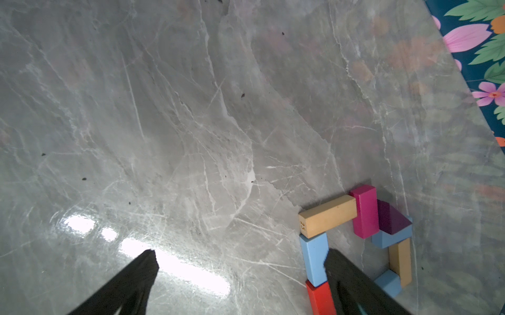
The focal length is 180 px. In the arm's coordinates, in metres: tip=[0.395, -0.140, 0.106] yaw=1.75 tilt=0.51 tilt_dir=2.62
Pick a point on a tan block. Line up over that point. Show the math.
Tan block: pixel (327, 215)
Going straight down, the gripper lands at: (216, 203)
Offset right in the image ≈ 0.128 m
Offset up in the image ≈ -0.024 m
Image right, in the arm's axes = (cos(yaw), sin(yaw)) = (cos(1.75), sin(1.75)) = (-0.178, 0.984)
Image up, in the arm's axes = (-sin(yaw), cos(yaw)) = (-0.984, -0.178)
Move = offset right × image right + offset up × image up = 0.128 × (-0.178, 0.984) + (-0.024) × (-0.984, -0.178) = (0.001, 0.130) m
Target = tip + move = (0.395, -0.140) + (0.001, 0.130) = (0.396, -0.010) m
Distance to move = √(0.001² + 0.130²) = 0.130 m
Already lined up (within 0.02 m)? 0.130 ≥ 0.02, so no
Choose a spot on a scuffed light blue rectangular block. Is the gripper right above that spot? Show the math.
Scuffed light blue rectangular block: pixel (383, 240)
Going straight down, the gripper lands at: (216, 203)
Offset right in the image ≈ 0.226 m
Offset up in the image ≈ -0.069 m
Image right, in the arm's axes = (cos(yaw), sin(yaw)) = (cos(1.75), sin(1.75)) = (-0.178, 0.984)
Image up, in the arm's axes = (-sin(yaw), cos(yaw)) = (-0.984, -0.178)
Move = offset right × image right + offset up × image up = 0.226 × (-0.178, 0.984) + (-0.069) × (-0.984, -0.178) = (0.028, 0.235) m
Target = tip + move = (0.395, -0.140) + (0.028, 0.235) = (0.423, 0.095) m
Distance to move = √(0.028² + 0.235²) = 0.237 m
Lined up (within 0.02 m)? 0.237 ≥ 0.02, so no
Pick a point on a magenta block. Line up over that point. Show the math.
Magenta block: pixel (365, 222)
Going straight down, the gripper lands at: (216, 203)
Offset right in the image ≈ 0.191 m
Offset up in the image ≈ -0.041 m
Image right, in the arm's axes = (cos(yaw), sin(yaw)) = (cos(1.75), sin(1.75)) = (-0.178, 0.984)
Image up, in the arm's axes = (-sin(yaw), cos(yaw)) = (-0.984, -0.178)
Move = offset right × image right + offset up × image up = 0.191 × (-0.178, 0.984) + (-0.041) × (-0.984, -0.178) = (0.006, 0.195) m
Target = tip + move = (0.395, -0.140) + (0.006, 0.195) = (0.401, 0.055) m
Distance to move = √(0.006² + 0.195²) = 0.195 m
Already lined up (within 0.02 m)? 0.195 ≥ 0.02, so no
